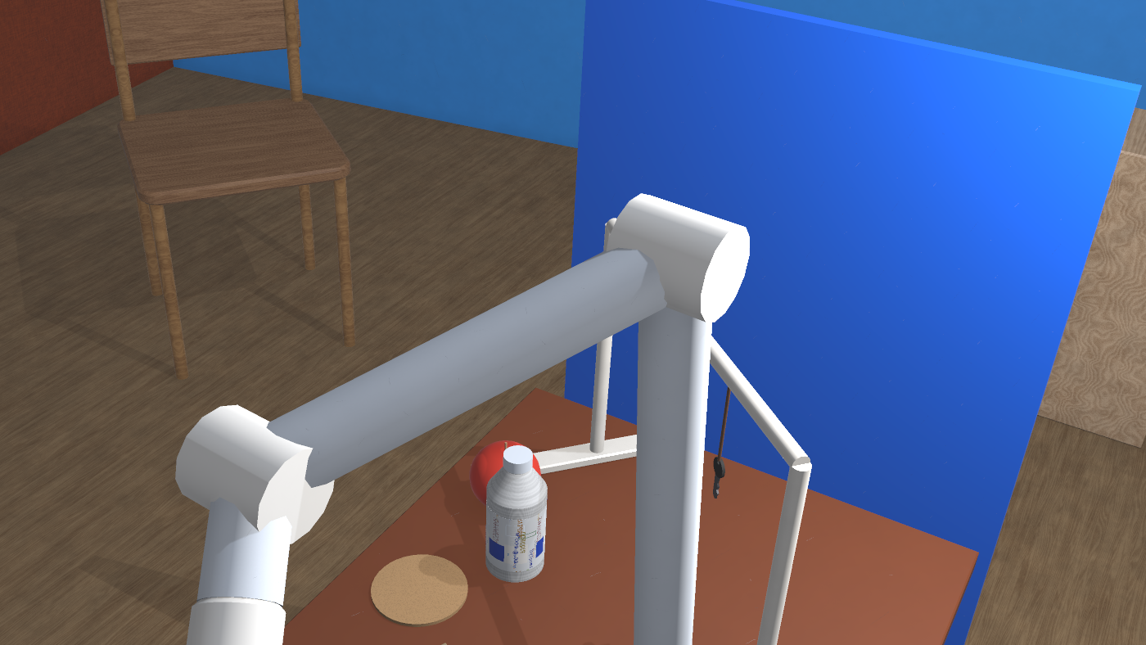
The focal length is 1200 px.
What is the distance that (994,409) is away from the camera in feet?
4.498

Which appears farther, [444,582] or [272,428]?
[444,582]

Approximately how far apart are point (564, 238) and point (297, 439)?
8.814 feet

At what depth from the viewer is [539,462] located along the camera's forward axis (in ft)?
4.670

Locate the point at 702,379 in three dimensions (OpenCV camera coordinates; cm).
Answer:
(7.8, 3.4, 72.6)

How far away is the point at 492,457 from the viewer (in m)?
1.332

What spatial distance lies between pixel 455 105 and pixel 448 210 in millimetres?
622

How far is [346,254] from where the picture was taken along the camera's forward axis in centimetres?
268.1

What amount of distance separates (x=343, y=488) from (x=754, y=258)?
1232mm

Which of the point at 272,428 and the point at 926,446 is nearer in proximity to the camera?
the point at 272,428

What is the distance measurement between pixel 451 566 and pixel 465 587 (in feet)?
0.115

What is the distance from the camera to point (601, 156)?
4.860 ft

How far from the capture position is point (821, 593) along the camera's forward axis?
1.279 meters

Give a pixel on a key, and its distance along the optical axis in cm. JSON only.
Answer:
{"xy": [719, 474], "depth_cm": 111.3}

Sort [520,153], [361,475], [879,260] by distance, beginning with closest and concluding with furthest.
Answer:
[879,260] < [361,475] < [520,153]

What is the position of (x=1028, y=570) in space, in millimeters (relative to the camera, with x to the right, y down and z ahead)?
(863, 471, 2282)

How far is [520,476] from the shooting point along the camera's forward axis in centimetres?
121.7

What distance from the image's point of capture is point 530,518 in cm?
122.9
